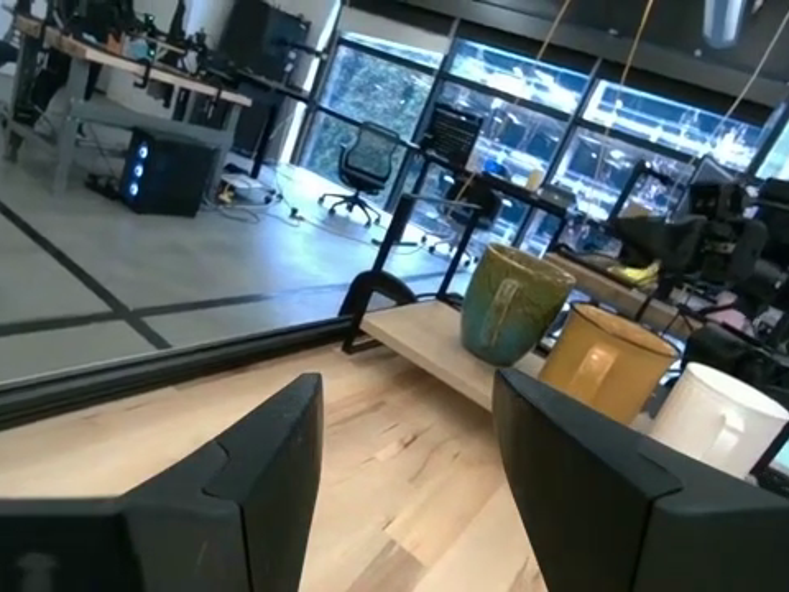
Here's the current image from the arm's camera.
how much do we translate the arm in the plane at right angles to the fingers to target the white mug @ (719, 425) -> That's 29.0 centimeters right and 19.1 centimeters down.
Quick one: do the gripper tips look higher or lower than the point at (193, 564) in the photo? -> The gripper tips are higher in the photo.
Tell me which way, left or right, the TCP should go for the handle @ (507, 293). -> Easy: right.
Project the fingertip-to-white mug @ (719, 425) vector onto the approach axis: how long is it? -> The white mug @ (719, 425) is 28.3 centimeters ahead.
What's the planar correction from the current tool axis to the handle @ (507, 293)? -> It's 13.3 centimeters right and 11.3 centimeters down in the gripper's frame.
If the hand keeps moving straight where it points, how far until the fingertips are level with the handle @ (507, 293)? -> Roughly 39.3 centimeters.
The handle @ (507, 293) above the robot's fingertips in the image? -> Yes.
